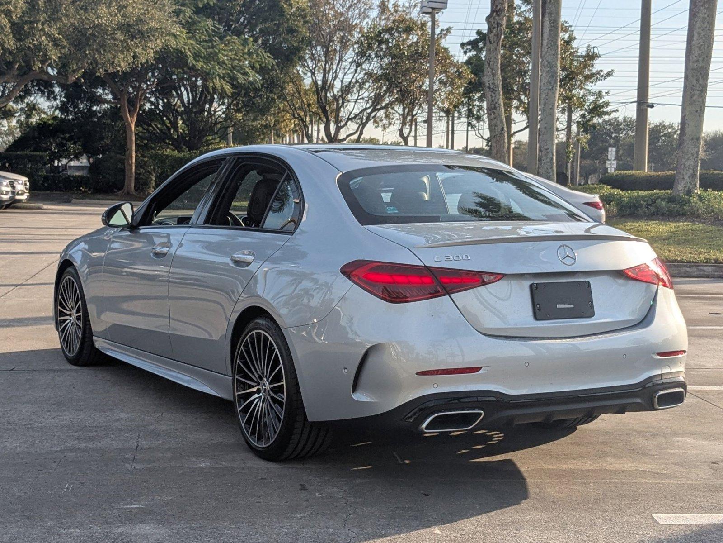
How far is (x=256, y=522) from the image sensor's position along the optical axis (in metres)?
3.92

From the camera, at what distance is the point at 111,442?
5109 mm

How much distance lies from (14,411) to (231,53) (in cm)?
3460

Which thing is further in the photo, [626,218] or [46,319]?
[626,218]

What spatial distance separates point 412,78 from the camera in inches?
1930

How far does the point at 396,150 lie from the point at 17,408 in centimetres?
285

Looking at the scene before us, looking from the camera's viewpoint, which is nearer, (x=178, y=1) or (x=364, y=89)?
(x=178, y=1)

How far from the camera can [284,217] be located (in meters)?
5.00

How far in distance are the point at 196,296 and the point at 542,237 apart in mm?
2092

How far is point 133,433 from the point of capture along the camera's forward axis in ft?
17.4

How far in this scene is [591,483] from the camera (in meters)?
4.52

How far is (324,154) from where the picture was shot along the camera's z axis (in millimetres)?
5180

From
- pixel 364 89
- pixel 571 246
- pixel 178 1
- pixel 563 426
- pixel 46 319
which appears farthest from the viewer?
pixel 364 89

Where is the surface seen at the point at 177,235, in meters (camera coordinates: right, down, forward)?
(-1.14, -0.22, 5.78)

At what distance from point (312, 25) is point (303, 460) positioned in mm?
44195

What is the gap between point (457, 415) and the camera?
4047 millimetres

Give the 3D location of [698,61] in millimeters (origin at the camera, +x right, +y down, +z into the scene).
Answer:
(8042, -4994, 22219)

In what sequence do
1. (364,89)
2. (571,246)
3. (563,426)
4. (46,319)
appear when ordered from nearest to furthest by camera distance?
1. (571,246)
2. (563,426)
3. (46,319)
4. (364,89)

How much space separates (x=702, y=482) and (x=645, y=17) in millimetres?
43882

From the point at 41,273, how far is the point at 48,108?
34263 mm

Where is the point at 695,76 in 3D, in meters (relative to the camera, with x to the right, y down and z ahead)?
(8.01, -4.67, 22.33)

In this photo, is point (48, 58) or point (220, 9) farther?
point (220, 9)

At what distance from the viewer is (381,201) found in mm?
4668
